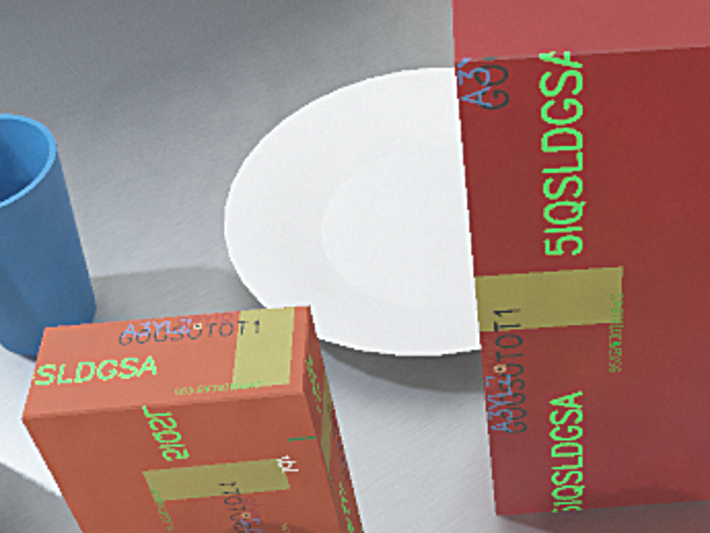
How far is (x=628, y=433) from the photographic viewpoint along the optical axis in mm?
507

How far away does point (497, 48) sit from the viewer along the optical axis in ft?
1.223

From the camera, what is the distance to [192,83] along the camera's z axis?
825 millimetres

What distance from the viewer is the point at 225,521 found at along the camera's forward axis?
44.5 centimetres

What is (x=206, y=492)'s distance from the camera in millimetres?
432

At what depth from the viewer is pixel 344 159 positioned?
0.737 metres

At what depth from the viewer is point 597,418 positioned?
0.500 meters

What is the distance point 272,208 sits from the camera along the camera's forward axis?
704 mm

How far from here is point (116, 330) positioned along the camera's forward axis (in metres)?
0.423
